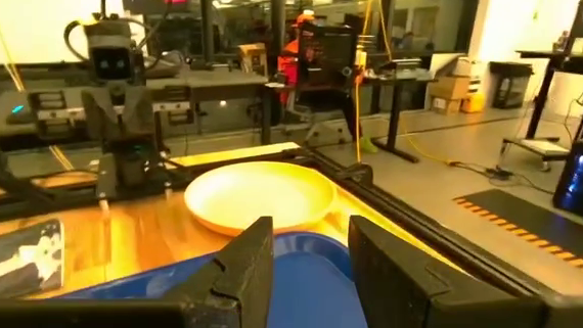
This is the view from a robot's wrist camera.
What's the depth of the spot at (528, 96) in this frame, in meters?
5.03

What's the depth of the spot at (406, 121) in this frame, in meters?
4.38

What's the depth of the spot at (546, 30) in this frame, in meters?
4.33

